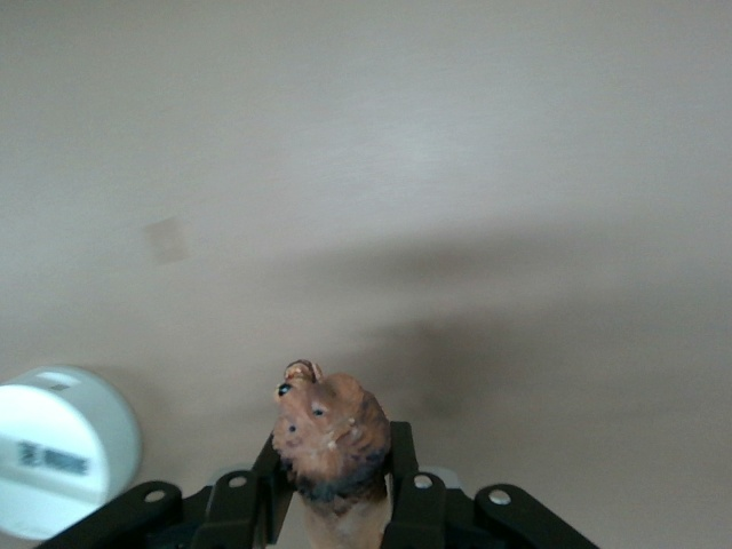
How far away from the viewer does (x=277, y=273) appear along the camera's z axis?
30.3cm

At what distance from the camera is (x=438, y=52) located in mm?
267

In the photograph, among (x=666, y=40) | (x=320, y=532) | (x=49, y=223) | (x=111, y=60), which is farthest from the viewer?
(x=49, y=223)

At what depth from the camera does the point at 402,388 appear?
0.308m

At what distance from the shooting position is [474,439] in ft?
1.015

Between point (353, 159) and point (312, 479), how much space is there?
8.22 inches

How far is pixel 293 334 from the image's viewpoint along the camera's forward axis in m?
0.309

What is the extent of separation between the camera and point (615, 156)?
26.7 cm

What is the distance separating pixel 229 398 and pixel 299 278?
0.106 m

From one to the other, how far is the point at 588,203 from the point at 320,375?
21.7 cm

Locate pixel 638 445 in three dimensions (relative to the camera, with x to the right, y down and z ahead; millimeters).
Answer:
(182, 112, 297)

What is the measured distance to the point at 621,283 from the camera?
11.03 inches

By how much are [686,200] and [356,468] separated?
0.264m

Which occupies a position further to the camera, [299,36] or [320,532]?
[299,36]

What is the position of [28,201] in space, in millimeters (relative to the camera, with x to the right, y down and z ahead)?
(-243, -55, 312)

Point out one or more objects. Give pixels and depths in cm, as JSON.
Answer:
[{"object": "lion statue", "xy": [333, 434], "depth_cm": 12.3}]

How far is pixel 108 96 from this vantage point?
0.293m

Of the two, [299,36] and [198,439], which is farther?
[198,439]
